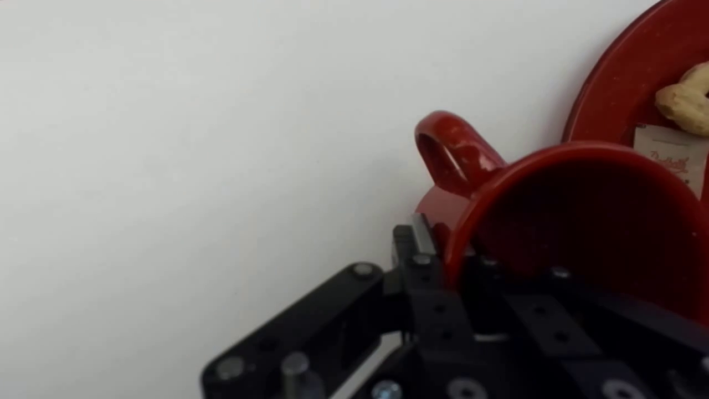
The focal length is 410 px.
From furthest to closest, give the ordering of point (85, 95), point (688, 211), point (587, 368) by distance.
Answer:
point (85, 95) > point (688, 211) > point (587, 368)

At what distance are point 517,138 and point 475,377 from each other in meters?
0.18

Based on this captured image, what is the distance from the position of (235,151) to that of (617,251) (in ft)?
0.62

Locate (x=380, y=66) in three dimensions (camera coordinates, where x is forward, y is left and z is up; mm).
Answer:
(224, -14, 74)

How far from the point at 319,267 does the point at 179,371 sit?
9.3cm

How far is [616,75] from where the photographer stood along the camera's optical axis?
214 mm

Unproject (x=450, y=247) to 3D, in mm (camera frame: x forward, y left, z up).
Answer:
(129, -30, -15)

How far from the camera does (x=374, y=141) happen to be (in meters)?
0.23

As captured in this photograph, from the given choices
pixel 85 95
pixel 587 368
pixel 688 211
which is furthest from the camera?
pixel 85 95

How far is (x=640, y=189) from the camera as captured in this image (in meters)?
0.14

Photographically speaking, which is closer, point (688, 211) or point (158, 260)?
point (688, 211)

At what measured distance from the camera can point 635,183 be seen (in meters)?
0.14

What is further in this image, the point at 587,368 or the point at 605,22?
the point at 605,22

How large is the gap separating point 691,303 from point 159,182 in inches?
9.49

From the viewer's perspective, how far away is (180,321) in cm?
21.9

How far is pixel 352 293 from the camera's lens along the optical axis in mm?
110

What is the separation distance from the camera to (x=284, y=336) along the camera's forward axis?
0.307 feet

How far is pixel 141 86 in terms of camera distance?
21.7cm

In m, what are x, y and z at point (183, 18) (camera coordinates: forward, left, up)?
(0.218, 0.092, 0.098)

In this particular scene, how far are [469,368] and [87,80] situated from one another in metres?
0.23

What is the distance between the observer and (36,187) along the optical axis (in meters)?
0.21

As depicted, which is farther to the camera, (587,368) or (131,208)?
(131,208)

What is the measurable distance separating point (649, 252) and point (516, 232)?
58mm
